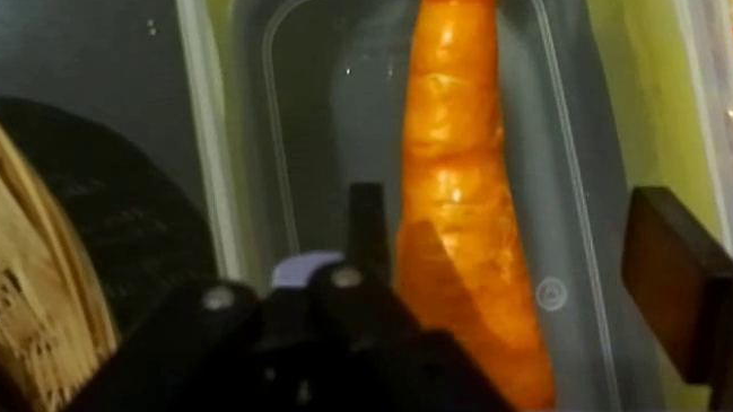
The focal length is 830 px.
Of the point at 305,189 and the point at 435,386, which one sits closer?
the point at 435,386

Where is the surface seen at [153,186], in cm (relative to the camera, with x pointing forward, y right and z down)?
(22.9, -5.9, -0.5)

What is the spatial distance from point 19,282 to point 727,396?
0.527ft

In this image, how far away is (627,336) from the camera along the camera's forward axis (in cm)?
23.5

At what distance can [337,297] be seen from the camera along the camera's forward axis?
121mm

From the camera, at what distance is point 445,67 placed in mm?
180

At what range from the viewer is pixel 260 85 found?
229mm

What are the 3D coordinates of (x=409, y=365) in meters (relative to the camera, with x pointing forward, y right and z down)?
(0.098, 0.005, 0.018)

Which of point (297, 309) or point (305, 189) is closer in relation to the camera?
point (297, 309)

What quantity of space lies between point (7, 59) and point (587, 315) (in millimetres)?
177

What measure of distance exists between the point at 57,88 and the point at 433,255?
11.9 cm

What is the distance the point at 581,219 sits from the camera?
0.24 metres

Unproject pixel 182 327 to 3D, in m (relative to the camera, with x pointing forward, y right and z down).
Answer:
(0.112, -0.025, 0.016)

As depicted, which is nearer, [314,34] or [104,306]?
[104,306]

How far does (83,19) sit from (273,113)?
58 mm

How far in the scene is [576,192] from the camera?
0.24 meters

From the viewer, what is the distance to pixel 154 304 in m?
0.23

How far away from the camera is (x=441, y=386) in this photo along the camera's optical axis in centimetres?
9.4

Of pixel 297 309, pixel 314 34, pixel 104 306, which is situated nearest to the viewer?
pixel 297 309

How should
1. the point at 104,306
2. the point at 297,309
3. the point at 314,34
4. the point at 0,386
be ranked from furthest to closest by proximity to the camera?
1. the point at 314,34
2. the point at 0,386
3. the point at 104,306
4. the point at 297,309

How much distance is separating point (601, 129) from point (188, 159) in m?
0.11

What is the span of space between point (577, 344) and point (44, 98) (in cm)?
16.4

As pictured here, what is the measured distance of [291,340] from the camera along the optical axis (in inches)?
4.68
